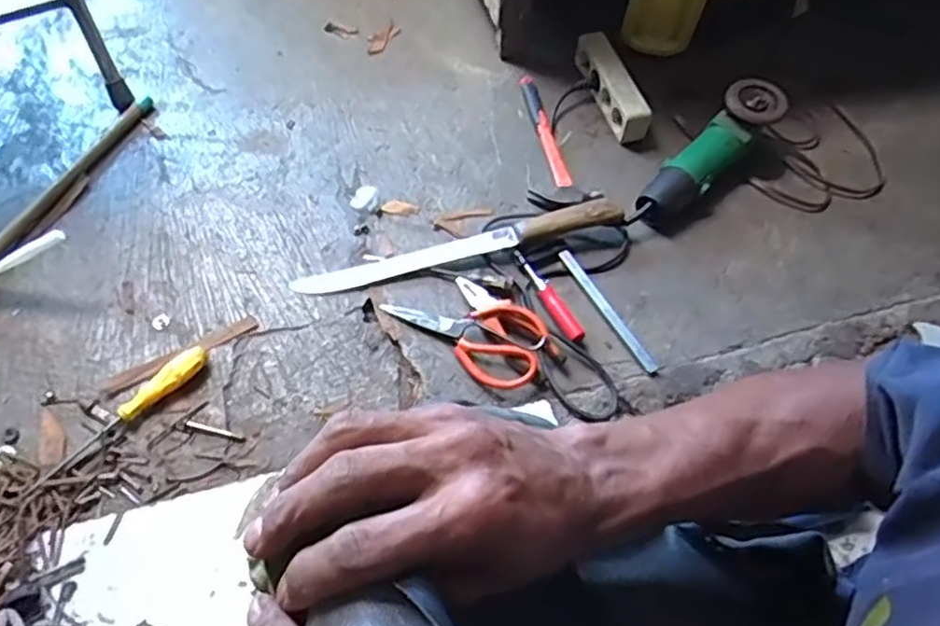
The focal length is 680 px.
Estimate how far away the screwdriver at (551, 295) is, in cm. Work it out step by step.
Opposite edges: (515, 252), (580, 342)
Real size parallel to the image plane ≈ 13.9 cm
Apparent size = √((580 - 515)² + (342 - 252)²) = 111 px
Depth = focal length × real size / apparent size = 680 × 13.9 / 111 = 85.2 cm
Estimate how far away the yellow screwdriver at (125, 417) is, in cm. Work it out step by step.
Opposite edges: (38, 481), (207, 351)
Real size parallel to the image plane ≈ 23.3 cm
Apparent size = √((207 - 38)² + (481 - 351)²) = 213 px
Depth = focal length × real size / apparent size = 680 × 23.3 / 213 = 74.4 cm
